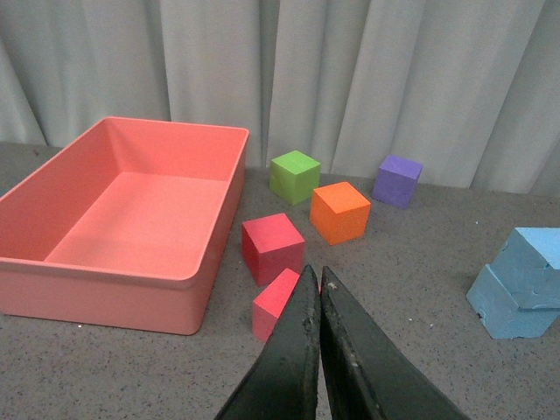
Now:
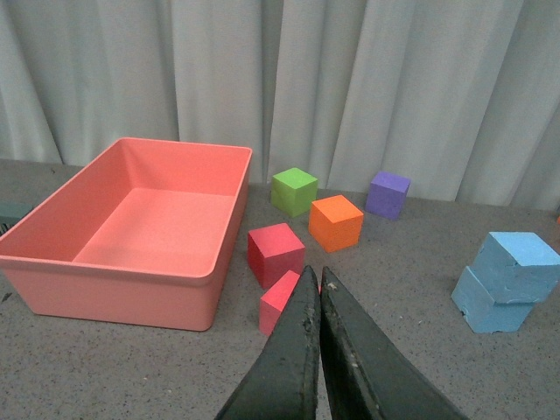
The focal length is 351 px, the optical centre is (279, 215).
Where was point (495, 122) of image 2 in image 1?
[519, 101]
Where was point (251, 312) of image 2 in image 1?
[244, 313]
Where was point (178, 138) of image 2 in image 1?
[169, 117]
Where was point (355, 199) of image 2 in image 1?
[361, 185]
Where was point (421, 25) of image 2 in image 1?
out of view
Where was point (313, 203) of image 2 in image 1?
[315, 190]
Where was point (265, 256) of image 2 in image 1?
[260, 252]
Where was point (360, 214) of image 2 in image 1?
[367, 204]
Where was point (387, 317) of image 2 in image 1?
[395, 319]
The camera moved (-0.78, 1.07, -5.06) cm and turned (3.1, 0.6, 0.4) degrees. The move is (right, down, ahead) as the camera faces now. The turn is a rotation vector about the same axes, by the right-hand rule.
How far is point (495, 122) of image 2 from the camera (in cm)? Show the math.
In image 1: (519, 101)
Lens distortion: small
With the camera's turn undone = (519, 101) rotated by (-3.1, -0.6, -0.4) degrees = (509, 121)
Disparity in x = 509 - 495 = 14 px
Pixels from centre = 509 - 279 = 230 px
Depth = (focal length * move right - pixels from centre * move ahead) / disparity = (351 * (-0.78) - 230 * (-5.06)) / 14 = (-273.78 - (-1163.8)) / 14 = 890.02 / 14 = 63.6 cm
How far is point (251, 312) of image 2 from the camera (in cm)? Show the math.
In image 1: (244, 313)
Lens distortion: small
With the camera's turn undone = (244, 313) rotated by (-3.1, -0.6, -0.4) degrees = (240, 334)
Disparity in y = 334 - 312 = 22 px
Pixels from centre = 334 - 215 = 119 px
Depth = (focal length * move down - pixels from centre * move ahead) / disparity = (351 * 1.07 - 119 * (-5.06)) / 22 = (375.57 - (-602.14)) / 22 = 977.71 / 22 = 44.4 cm
